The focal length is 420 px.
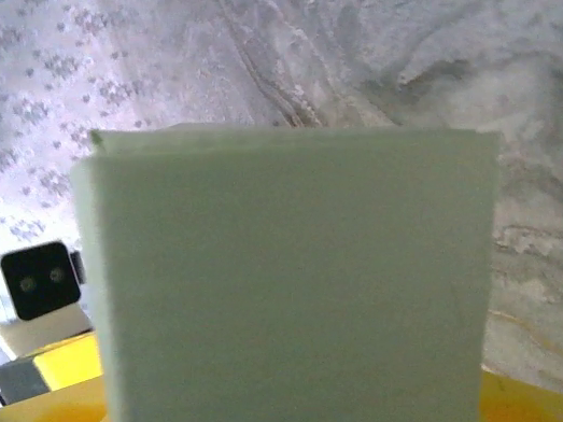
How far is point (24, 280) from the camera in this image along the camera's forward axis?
0.246 metres

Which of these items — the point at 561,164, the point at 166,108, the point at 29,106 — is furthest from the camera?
the point at 29,106

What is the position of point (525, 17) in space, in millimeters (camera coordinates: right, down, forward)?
(40, -32, 69)

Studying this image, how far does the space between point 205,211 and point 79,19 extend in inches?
30.46

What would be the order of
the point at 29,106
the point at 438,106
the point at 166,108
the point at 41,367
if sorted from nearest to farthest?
the point at 438,106, the point at 41,367, the point at 166,108, the point at 29,106

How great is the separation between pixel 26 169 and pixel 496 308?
728mm

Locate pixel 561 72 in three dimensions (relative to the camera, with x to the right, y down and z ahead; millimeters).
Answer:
(45, -22, 66)

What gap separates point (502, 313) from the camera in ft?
0.314

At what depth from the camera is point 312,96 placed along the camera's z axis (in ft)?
0.476

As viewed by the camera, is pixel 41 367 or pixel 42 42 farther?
pixel 42 42

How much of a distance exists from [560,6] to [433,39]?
1.07 inches

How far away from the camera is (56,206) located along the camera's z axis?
0.677m

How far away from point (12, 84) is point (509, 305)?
760 mm

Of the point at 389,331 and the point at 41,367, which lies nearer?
the point at 389,331

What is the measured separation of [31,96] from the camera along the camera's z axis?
2.169 feet

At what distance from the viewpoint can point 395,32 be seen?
9.8 centimetres

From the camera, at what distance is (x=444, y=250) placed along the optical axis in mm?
51

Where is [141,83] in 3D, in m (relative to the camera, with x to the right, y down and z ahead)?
(-0.187, -0.171, 0.565)

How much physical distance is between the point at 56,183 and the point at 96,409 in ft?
2.275

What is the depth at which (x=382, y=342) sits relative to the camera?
0.172ft

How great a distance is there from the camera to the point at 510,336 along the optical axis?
95 millimetres

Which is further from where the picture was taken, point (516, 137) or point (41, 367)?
point (41, 367)

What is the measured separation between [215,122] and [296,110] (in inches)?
4.93
